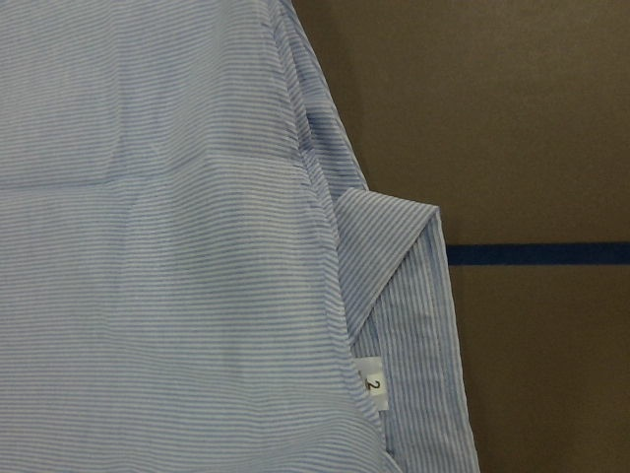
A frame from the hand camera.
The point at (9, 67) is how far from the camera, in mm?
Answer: 284
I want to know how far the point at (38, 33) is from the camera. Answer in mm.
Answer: 279
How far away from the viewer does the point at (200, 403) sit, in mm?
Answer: 230
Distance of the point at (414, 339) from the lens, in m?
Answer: 0.216
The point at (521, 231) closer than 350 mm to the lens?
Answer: yes
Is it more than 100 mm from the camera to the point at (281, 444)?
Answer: yes
